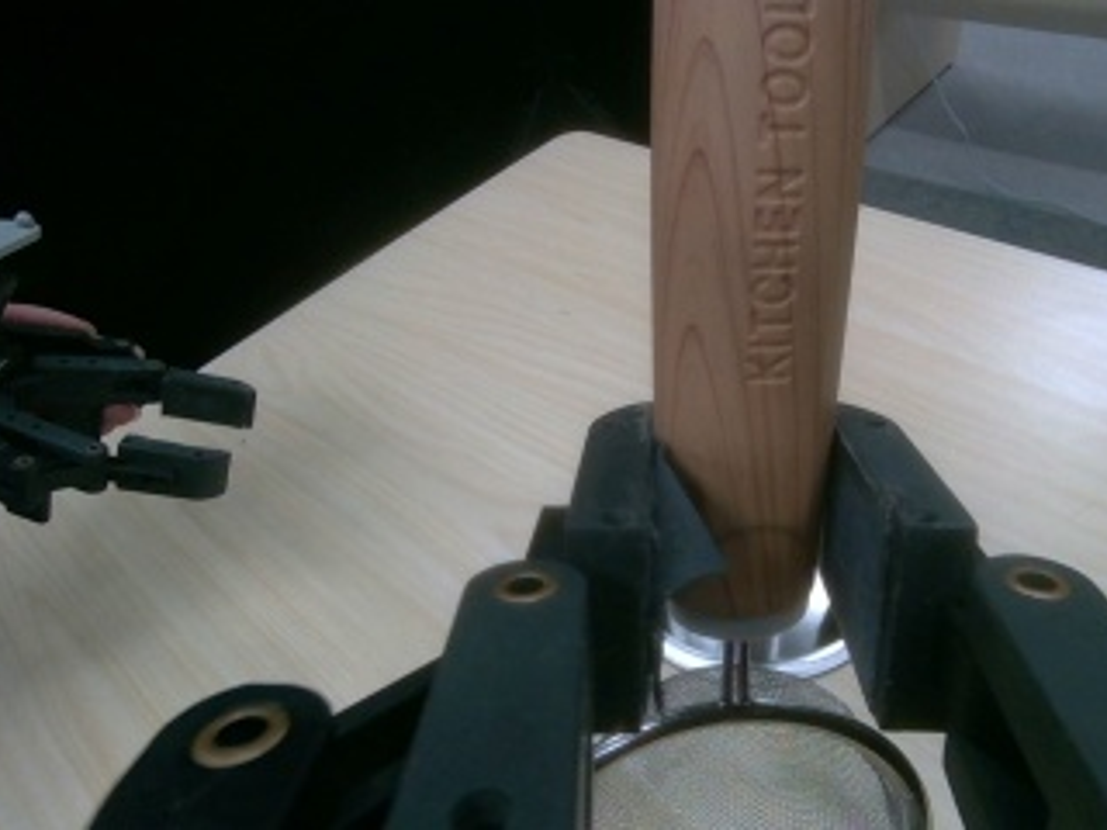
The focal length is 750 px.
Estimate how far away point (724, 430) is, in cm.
8.8
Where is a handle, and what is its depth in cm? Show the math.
Location: (759, 261)
Edges: (655, 319), (845, 319)
Size in pixels = 845 - 655 = 190 px
Actual size ≈ 2.2 cm
Depth = focal length · actual size / size in pixels = 750 · 2.2 / 190 = 8.7 cm
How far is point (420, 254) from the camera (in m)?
0.578
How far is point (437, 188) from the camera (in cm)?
137.7
